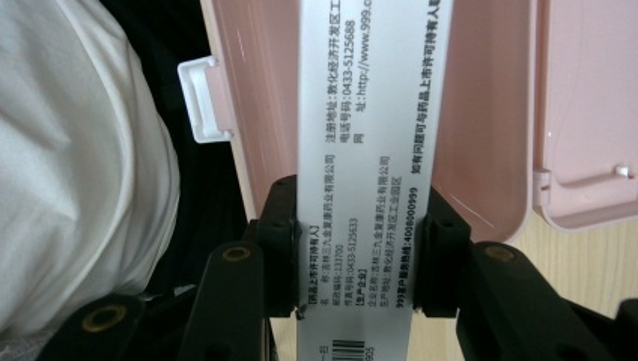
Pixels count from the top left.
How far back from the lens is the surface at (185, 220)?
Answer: About 0.375 m.
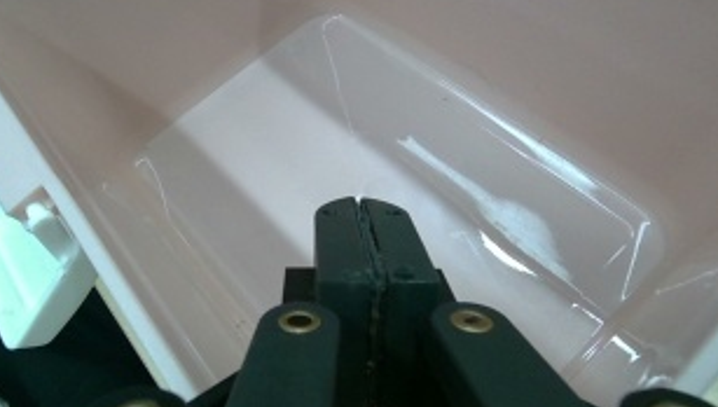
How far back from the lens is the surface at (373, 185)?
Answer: About 0.230 m.
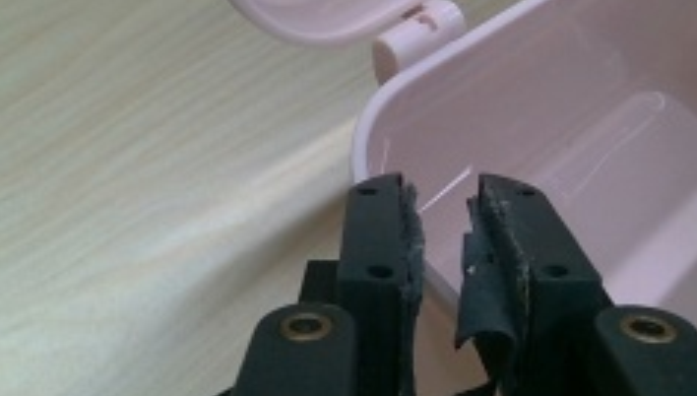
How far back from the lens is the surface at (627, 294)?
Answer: About 0.245 m.
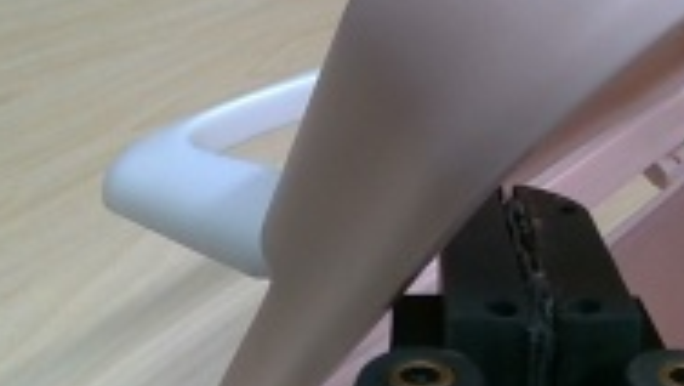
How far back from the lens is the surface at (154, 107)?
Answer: About 0.439 m.
